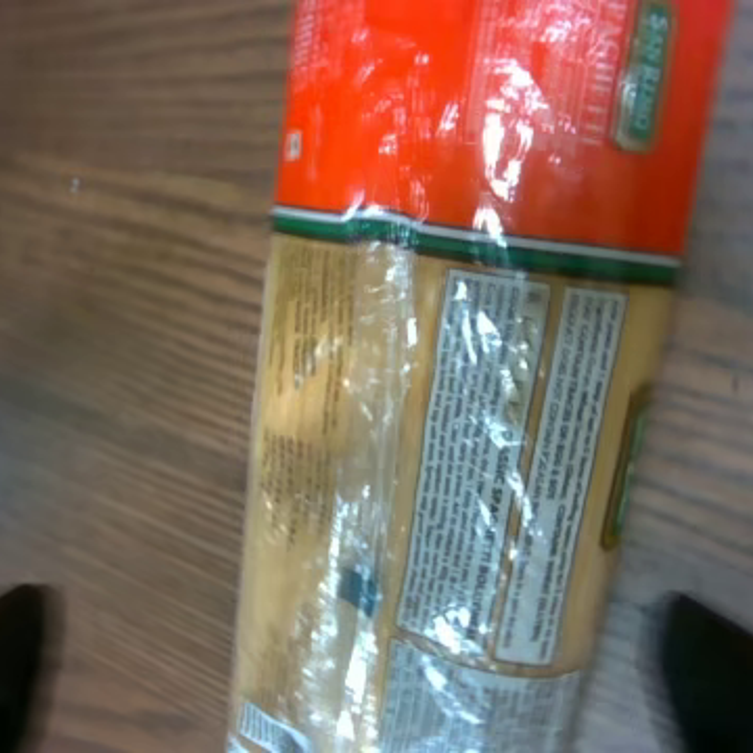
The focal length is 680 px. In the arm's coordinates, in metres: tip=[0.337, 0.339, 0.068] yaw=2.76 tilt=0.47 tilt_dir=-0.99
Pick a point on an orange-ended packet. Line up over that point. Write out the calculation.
Orange-ended packet: at (457, 419)
Going straight down, the gripper lands at: (437, 521)
Offset right in the image: about 0.004 m
Offset up in the image: about 0.021 m
Image right, in the arm's axes = (cos(yaw), sin(yaw)) = (cos(2.76), sin(2.76)) = (-0.928, 0.372)
Image up, in the arm's axes = (-sin(yaw), cos(yaw)) = (-0.372, -0.928)
Move = offset right * image right + offset up * image up = 0.004 * (-0.928, 0.372) + 0.021 * (-0.372, -0.928) = (-0.012, -0.018) m
Target = tip + move = (0.337, 0.339) + (-0.012, -0.018) = (0.325, 0.321) m
Distance to move = sqrt((-0.012)^2 + (-0.018)^2) = 0.022 m
Lined up before moving (within 0.02 m)? 0.022 >= 0.02, so no
